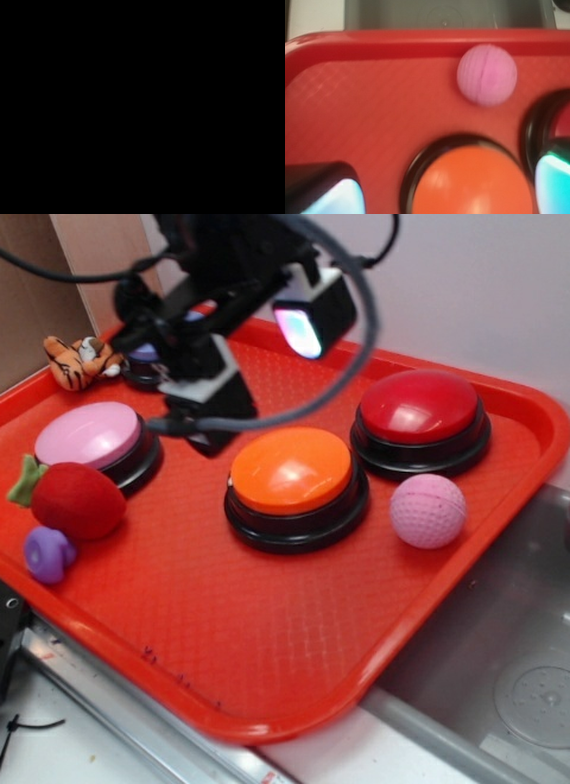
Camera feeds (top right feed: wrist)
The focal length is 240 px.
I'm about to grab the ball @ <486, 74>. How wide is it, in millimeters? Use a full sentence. Edge to edge, the ball @ <486, 74> spans 38 mm.
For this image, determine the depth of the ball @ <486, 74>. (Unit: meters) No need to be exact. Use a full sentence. The camera sees the ball @ <486, 74> at a depth of 0.14 m.
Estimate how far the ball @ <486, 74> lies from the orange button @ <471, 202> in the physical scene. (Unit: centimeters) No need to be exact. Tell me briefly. Straight-line distance, the orange button @ <471, 202> to the ball @ <486, 74>: 7 cm.
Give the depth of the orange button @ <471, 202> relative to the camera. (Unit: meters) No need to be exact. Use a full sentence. Relative to the camera, the orange button @ <471, 202> sits at a depth of 0.13 m.
